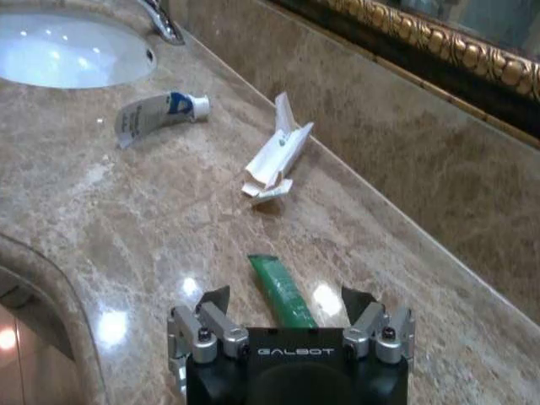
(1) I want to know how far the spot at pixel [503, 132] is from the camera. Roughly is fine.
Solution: Roughly 11 inches
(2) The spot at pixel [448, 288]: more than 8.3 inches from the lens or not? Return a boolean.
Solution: True
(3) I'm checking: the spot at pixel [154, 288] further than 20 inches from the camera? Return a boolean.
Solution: False
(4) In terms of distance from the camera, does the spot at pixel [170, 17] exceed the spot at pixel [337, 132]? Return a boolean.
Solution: True
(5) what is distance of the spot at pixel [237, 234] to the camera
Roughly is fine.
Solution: Roughly 12 inches
